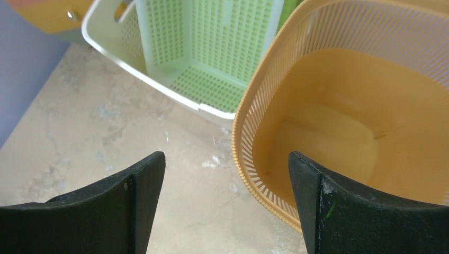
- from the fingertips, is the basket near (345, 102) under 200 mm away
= No
